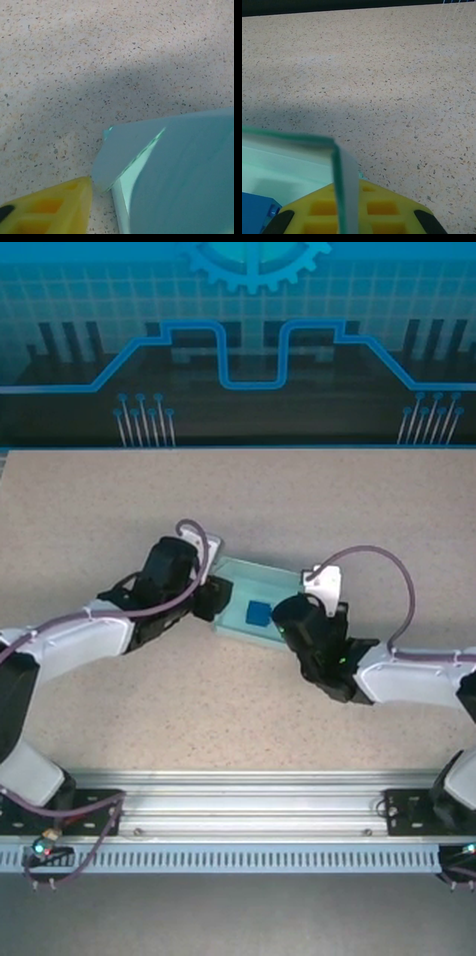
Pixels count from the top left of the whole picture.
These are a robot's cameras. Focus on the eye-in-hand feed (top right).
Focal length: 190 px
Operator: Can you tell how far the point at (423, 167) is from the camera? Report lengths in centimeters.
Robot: approximately 20.1 centimeters
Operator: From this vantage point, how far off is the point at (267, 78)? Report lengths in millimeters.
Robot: approximately 293 millimeters
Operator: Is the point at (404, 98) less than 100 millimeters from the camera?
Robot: no
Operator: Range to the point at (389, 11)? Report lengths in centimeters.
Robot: approximately 42.4 centimeters
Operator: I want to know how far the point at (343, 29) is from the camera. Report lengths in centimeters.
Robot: approximately 38.0 centimeters
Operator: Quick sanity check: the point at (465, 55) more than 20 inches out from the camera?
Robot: no
